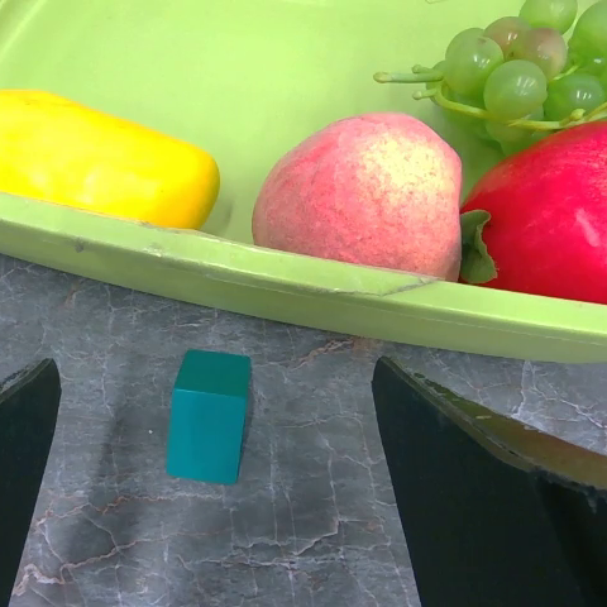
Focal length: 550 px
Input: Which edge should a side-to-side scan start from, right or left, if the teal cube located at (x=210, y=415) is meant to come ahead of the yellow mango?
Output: right
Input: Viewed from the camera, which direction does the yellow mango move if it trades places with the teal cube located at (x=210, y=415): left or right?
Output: right
